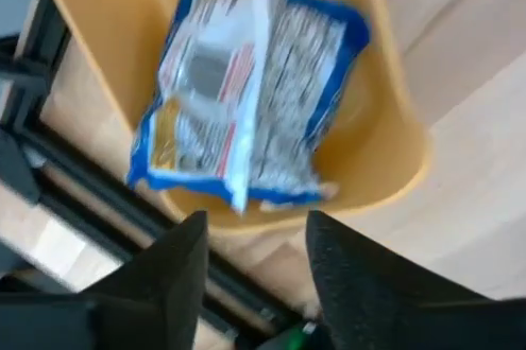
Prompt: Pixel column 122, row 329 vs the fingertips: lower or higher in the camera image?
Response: Lower

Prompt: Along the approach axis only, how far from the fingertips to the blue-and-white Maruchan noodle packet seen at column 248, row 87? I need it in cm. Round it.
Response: 8 cm

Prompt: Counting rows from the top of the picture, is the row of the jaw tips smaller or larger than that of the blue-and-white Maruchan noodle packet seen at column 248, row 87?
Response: Larger

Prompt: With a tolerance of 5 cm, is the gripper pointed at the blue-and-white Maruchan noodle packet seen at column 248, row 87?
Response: Yes

